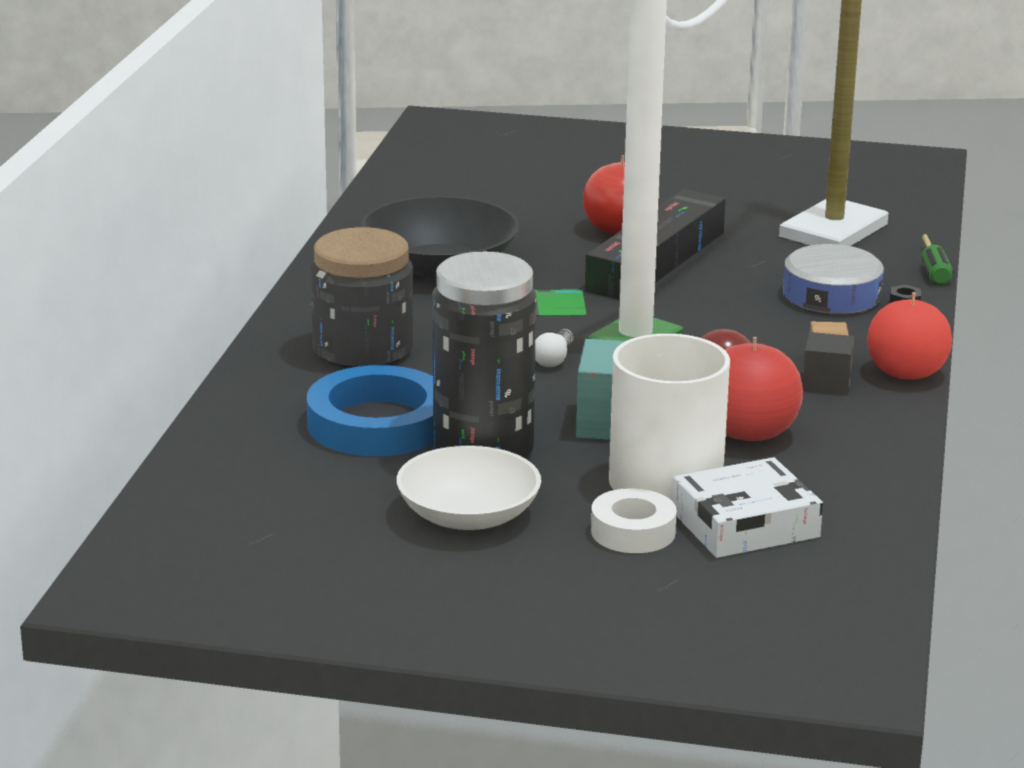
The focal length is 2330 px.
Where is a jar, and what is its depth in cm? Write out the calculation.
Location: (484, 353)
Edges: (482, 446), (485, 252)
Size in pixels = √((485 − 482)² + (446 − 252)²) = 194 px
Real size ≈ 14.3 cm
Distance from the camera = focal length × real size ÷ size in pixels = 2330 × 14.3 ÷ 194 = 171.7 cm
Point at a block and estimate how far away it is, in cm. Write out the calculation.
Location: (828, 363)
Edges: (825, 392), (830, 334)
Size in pixels = √((830 − 825)² + (392 − 334)²) = 58 px
Real size ≈ 4.7 cm
Distance from the camera = focal length × real size ÷ size in pixels = 2330 × 4.7 ÷ 58 = 188.8 cm
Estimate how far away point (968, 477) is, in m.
3.693
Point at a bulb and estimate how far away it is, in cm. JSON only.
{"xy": [552, 348], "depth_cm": 188.0}
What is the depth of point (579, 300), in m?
2.018
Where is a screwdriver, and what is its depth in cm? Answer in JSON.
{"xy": [936, 263], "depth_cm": 205.2}
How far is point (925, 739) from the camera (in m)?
3.035
